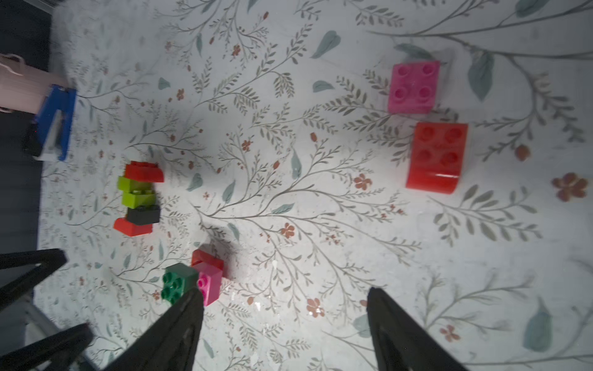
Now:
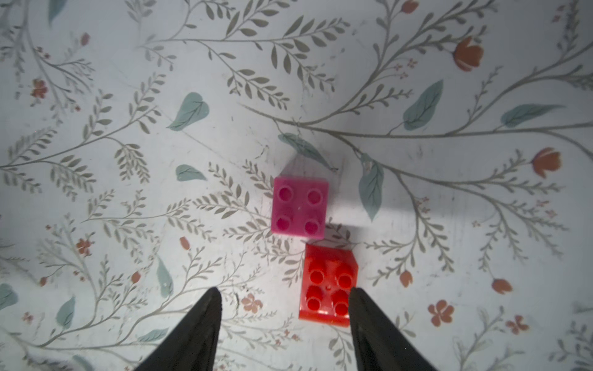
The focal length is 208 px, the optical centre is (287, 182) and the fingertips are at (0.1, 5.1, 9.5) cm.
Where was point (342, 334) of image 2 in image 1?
[448, 209]
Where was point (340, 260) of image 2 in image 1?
[450, 125]
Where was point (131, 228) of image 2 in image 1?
[277, 129]
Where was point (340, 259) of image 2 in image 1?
[450, 125]
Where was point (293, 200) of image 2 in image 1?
[408, 77]
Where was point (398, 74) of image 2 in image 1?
out of view
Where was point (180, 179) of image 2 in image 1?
[315, 91]
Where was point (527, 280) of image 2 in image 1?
out of view
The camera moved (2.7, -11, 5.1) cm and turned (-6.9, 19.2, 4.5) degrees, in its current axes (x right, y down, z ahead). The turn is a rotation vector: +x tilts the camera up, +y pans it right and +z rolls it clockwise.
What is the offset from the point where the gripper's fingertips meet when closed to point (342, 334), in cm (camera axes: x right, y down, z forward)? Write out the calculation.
Match in image 1: (448, 209)
Lens distortion: small
Corrected for the turn = (448, 209) rotated by (6.9, -19.2, -4.5) degrees = (357, 173)
Disparity in y = 173 - 334 = -161 px
Pixels from centre = 173 - 182 = -9 px
Depth = (focal length * move down - pixels from centre * move ahead) / disparity = (208 * (-11) - (-9) * 5.1) / (-161) = (-2288 - (-45.9)) / (-161) = -2242.1 / (-161) = 13.9 cm
Right of the camera ≈ 3.7 cm
Down from the camera ≈ 9.5 cm
From the fingertips = (right, down, depth) - fingertips = (3.7, 9.5, 13.9) - (0.1, 5.1, 9.5) = (3.6, 4.4, 4.4) cm
Between the fingers? no
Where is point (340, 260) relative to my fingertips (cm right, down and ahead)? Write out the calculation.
Match in image 1: (450, 125)
Lens distortion: small
Corrected for the turn = (450, 125) rotated by (6.9, -19.2, -4.5) degrees = (357, 101)
Disparity in y = 101 - 260 = -159 px
Pixels from centre = 101 - 182 = -81 px
Depth = (focal length * move down - pixels from centre * move ahead) / disparity = (208 * (-11) - (-81) * 5.1) / (-159) = (-2288 - (-413.1)) / (-159) = -1874.9 / (-159) = 11.8 cm
Right of the camera ≈ 3.0 cm
Down from the camera ≈ 4.1 cm
From the fingertips = (right, down, depth) - fingertips = (3.0, 4.1, 11.8) - (0.1, 5.1, 9.5) = (2.9, -1.0, 2.3) cm
Between the fingers? no
